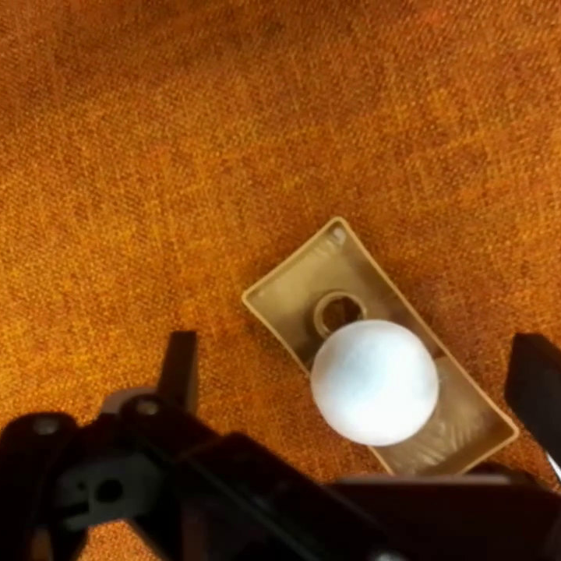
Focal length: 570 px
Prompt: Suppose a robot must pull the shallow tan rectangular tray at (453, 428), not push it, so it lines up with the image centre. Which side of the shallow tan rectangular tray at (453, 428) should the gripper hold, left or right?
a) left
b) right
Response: a

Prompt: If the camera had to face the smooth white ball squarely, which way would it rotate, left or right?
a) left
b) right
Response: b

